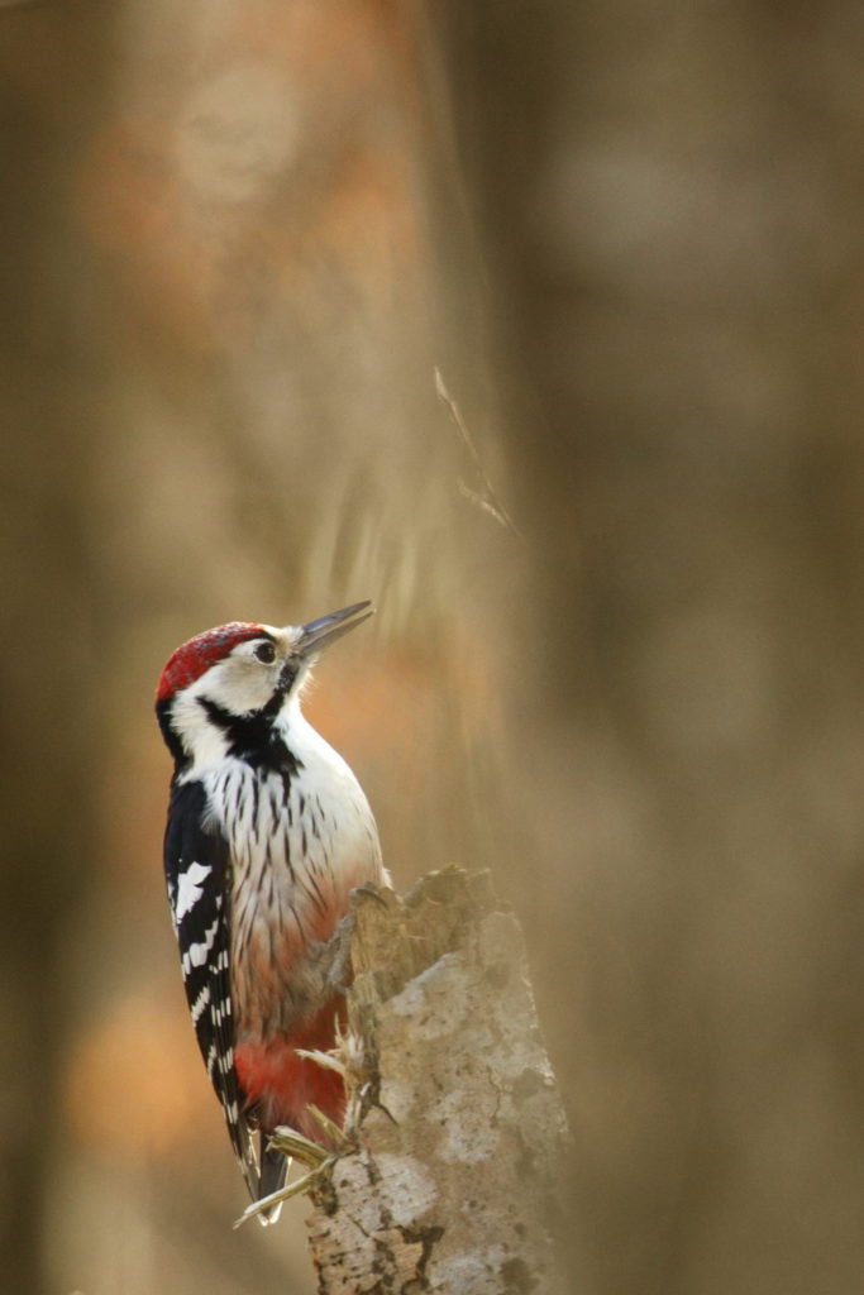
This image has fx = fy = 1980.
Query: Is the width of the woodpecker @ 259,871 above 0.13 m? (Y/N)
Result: N
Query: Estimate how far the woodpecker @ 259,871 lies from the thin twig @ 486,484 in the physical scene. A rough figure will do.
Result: 0.26 m
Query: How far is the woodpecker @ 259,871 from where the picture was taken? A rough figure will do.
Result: 0.78 m
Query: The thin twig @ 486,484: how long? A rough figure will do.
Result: 0.05 m
